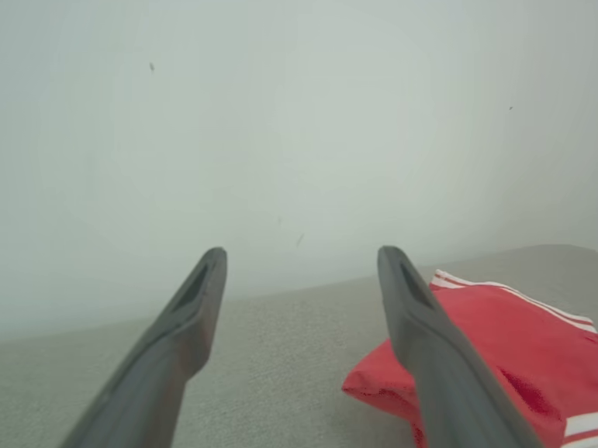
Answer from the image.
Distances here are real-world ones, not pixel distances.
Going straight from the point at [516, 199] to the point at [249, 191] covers 21.3in.
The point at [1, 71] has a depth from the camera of 15.8in.
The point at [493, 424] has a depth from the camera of 2.4in.
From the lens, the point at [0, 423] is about 10.0in away.
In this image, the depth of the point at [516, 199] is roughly 29.4in.
